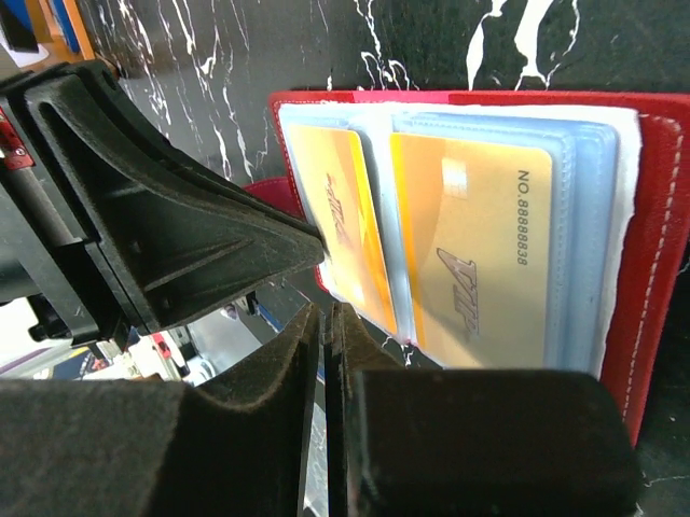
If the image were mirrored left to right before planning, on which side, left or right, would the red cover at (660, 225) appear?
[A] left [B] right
[A]
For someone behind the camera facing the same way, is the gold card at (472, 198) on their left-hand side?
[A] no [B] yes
[A]
